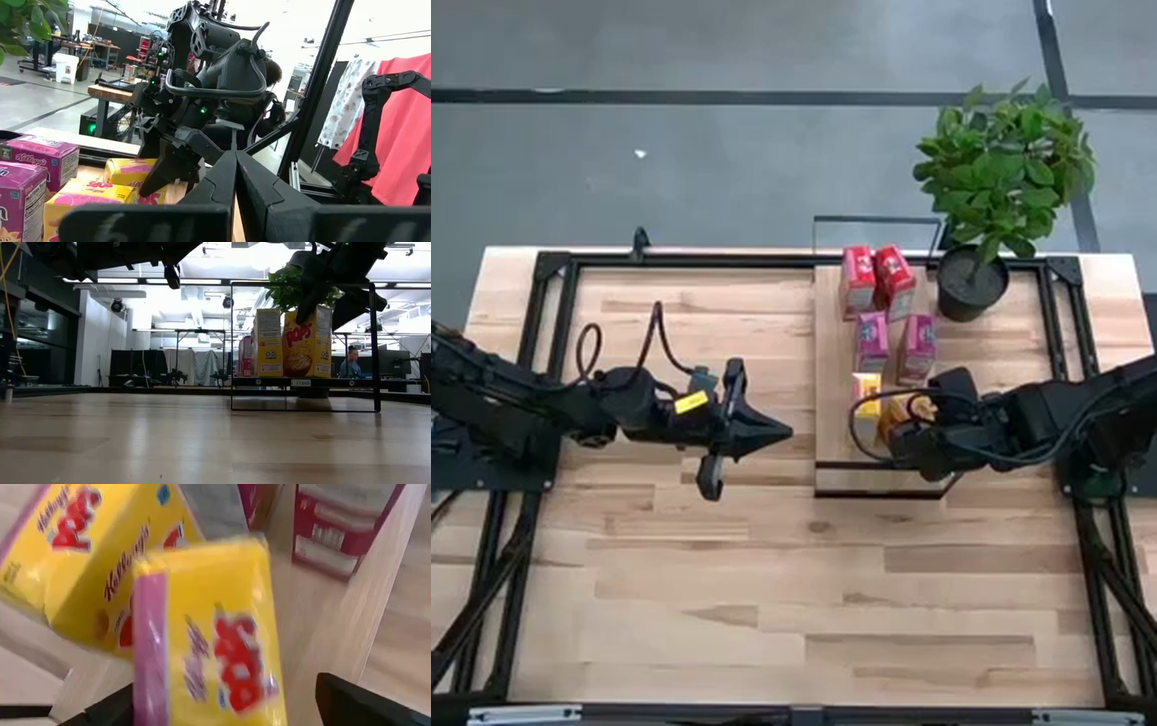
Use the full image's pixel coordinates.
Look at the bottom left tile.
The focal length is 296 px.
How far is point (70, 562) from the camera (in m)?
0.10
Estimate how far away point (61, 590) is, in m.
0.10
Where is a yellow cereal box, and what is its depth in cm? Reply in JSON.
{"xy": [211, 667], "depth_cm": 7.4}
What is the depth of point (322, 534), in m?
0.16
